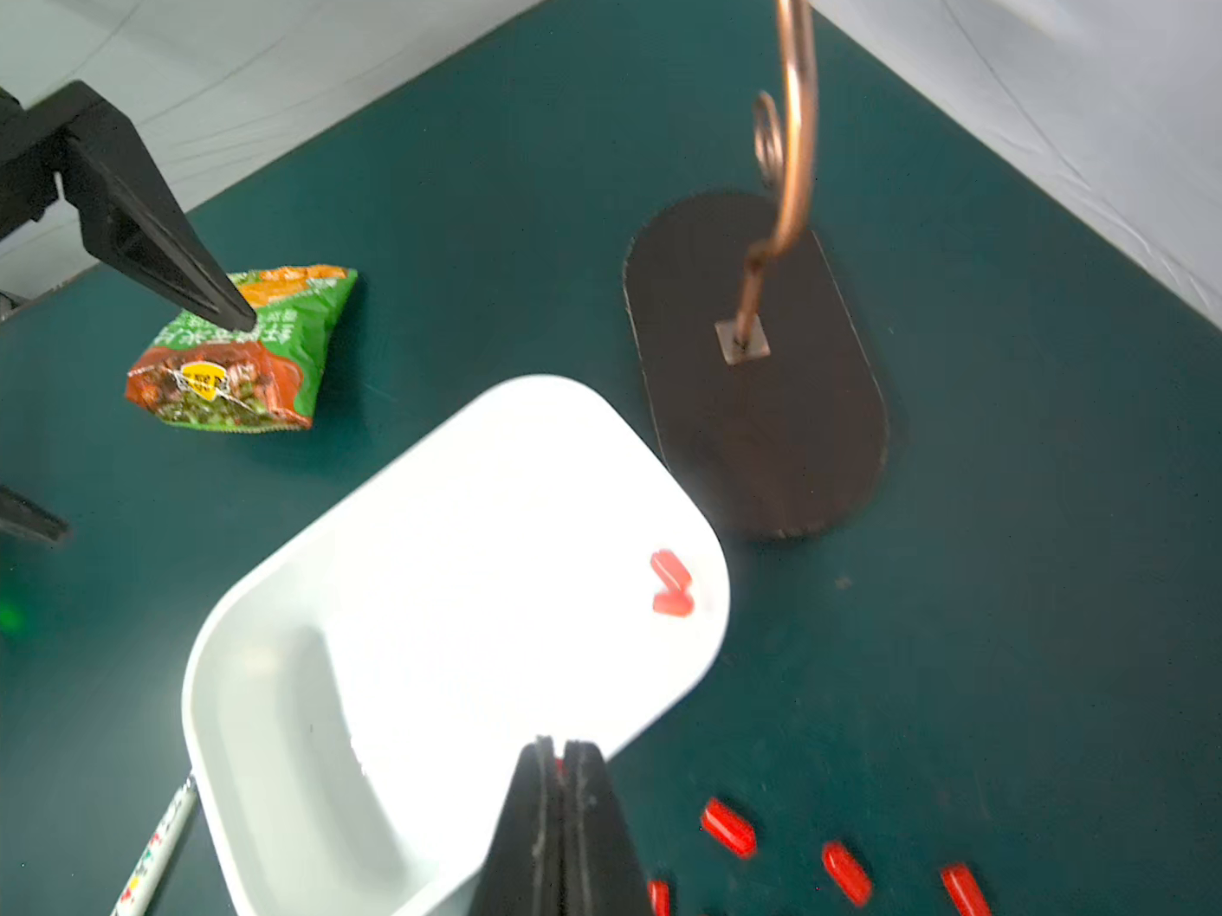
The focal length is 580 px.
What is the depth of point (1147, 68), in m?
0.308
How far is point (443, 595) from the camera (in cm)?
32.7
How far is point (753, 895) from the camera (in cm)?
26.1
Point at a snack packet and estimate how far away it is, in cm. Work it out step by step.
Location: (214, 377)
Edge pixels: (173, 320), (323, 365)
Apparent size = sqrt((323 - 173)**2 + (365 - 320)**2) = 157 px
True size ~ 10.6 cm
Distance = focal length * true size / apparent size = 580 * 10.6 / 157 = 39.2 cm
